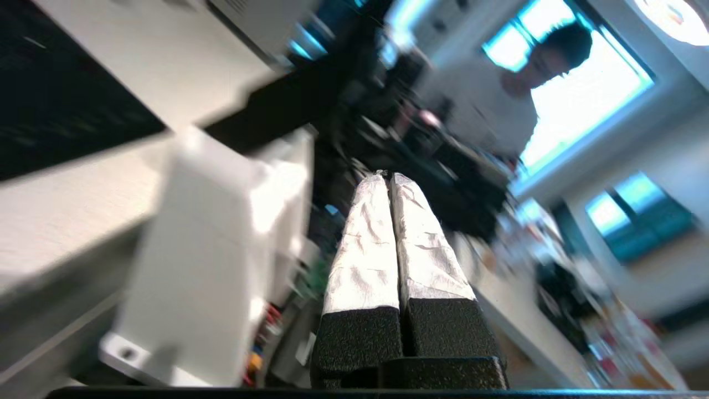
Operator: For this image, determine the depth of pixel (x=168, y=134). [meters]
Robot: 0.61 m.
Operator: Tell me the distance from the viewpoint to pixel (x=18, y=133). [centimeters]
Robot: 44 cm.
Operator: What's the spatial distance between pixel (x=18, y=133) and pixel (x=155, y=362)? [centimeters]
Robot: 33 cm.
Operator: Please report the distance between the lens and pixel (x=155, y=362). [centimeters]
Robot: 37 cm.
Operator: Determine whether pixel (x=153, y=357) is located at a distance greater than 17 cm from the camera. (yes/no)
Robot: Yes.
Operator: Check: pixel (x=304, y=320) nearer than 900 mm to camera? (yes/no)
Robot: Yes.
